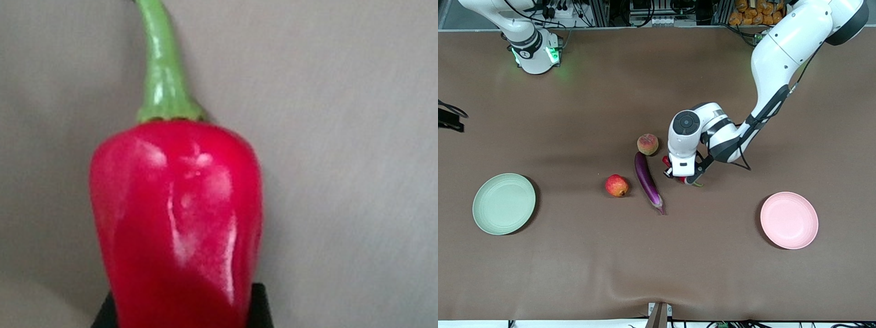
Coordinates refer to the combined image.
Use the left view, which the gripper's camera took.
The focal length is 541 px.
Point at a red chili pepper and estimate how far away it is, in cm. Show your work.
Position in the image: (176, 238)
Edge pixels: (93, 210), (263, 210)
Apparent span = 263 - 93 = 170 px
True span ~ 3.9 cm
Distance = focal length * true span / apparent span = 541 * 3.9 / 170 = 12.4 cm
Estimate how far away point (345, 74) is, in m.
0.15
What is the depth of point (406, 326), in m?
0.17
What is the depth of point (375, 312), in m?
0.16
